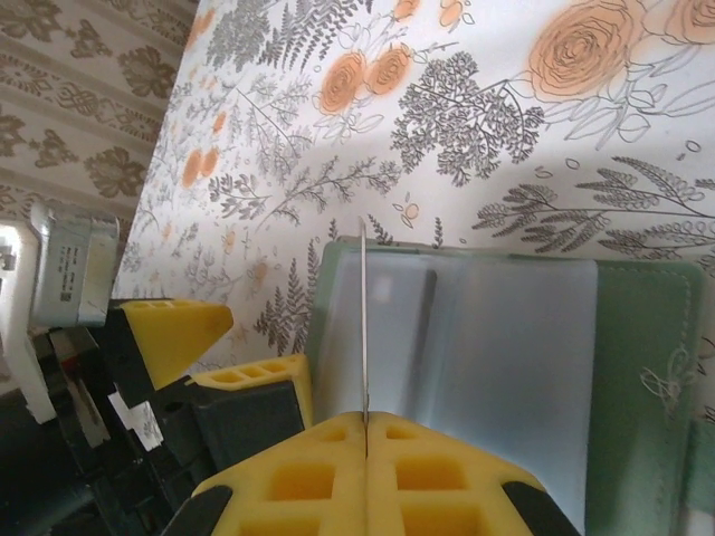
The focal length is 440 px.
> I'd like the distance from the camera to the point at (670, 202). Use centimeters.
12.9
> Which is more close to camera, the point at (142, 217) or the point at (114, 206)?
point at (142, 217)
> The point at (170, 486) — depth (centimeters)?
14.8
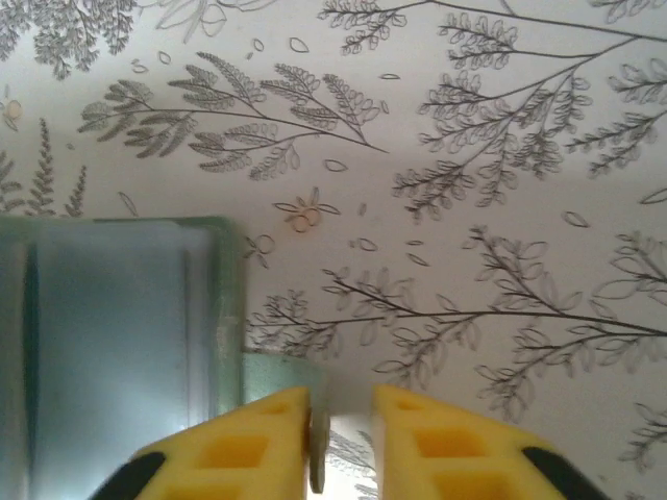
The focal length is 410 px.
> I'd like the distance from the camera to the point at (270, 447). Use centimeters.
6.7
> Which is more close to camera, the point at (129, 125) or the point at (499, 398)?
point at (499, 398)
> The point at (288, 140) — depth (centimeters)?
11.7
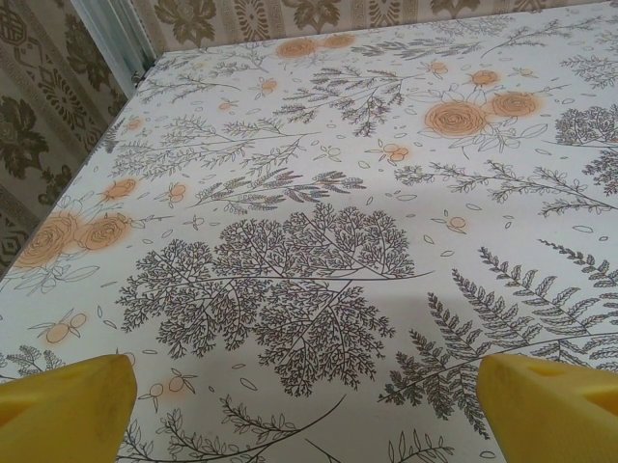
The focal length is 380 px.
> I'd like the distance from the camera to the point at (578, 263). Use centimeters.
17.3
> Which is more close to camera, the point at (481, 197) or the point at (224, 349)?
point at (224, 349)
> The point at (407, 439) — depth (centimeters)?
13.9
